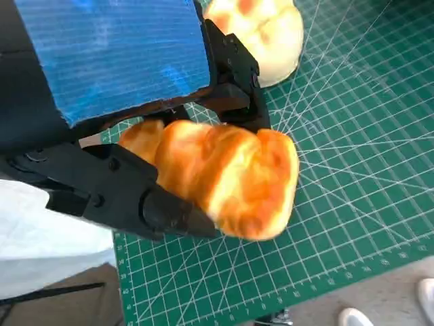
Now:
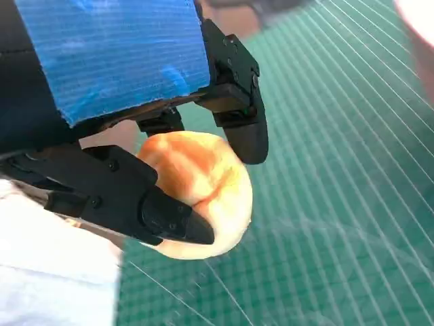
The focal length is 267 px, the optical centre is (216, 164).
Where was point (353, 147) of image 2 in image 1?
out of view
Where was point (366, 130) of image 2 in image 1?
out of view
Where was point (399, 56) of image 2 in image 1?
out of view
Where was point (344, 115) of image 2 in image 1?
out of view
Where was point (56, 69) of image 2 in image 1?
on the gripper
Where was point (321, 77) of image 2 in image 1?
out of view
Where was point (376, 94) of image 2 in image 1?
out of view
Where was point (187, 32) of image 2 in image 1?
moved
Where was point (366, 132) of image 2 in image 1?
out of view
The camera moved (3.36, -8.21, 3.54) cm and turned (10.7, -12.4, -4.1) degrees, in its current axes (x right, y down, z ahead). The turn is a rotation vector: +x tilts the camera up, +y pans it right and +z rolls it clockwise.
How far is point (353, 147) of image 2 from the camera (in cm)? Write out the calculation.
Match in image 1: out of view, so can't triangulate
Estimated depth ≈ 19.0 cm
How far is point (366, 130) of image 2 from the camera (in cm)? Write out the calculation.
Match in image 1: out of view, so can't triangulate
Estimated depth ≈ 19.3 cm
